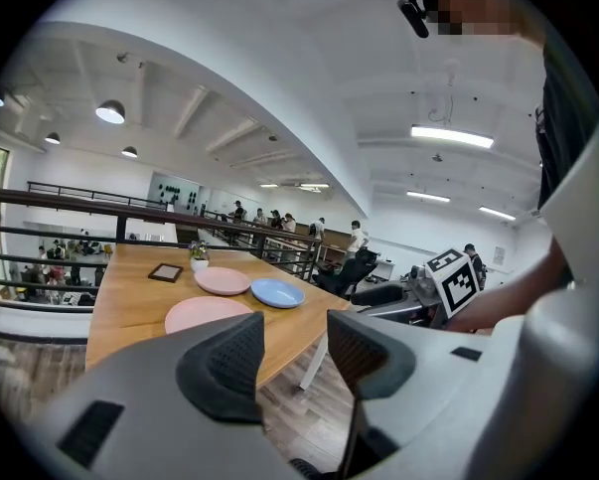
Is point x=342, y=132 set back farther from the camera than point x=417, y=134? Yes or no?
yes
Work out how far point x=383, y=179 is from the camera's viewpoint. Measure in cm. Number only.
417
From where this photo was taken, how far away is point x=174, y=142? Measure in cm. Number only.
374
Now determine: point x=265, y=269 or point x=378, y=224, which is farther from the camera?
point x=378, y=224
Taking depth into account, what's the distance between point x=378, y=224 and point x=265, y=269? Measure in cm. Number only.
503
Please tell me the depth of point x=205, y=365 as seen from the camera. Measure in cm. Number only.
4
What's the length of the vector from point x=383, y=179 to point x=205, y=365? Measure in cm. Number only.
528
